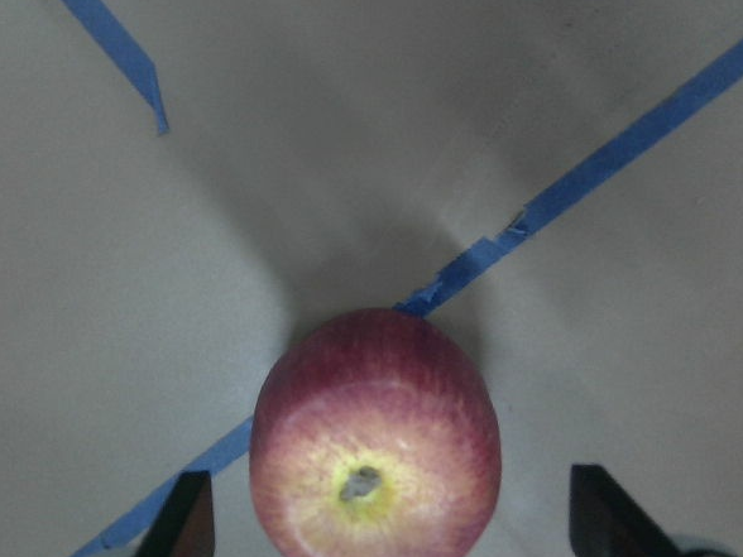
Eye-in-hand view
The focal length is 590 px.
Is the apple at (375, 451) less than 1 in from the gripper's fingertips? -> yes
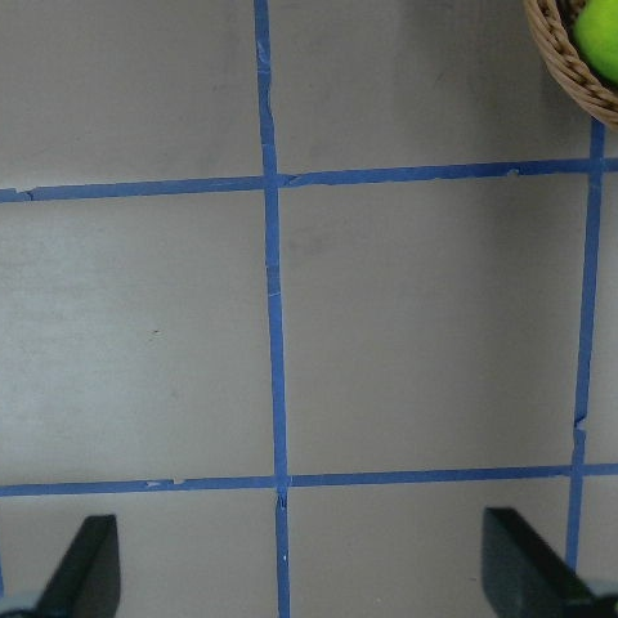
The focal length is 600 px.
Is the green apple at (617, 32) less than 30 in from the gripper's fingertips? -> yes
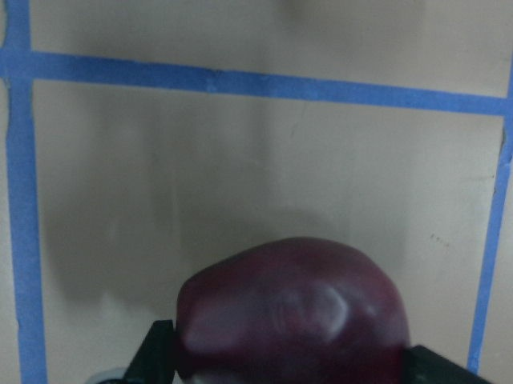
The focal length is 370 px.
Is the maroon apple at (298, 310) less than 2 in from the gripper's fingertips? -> yes
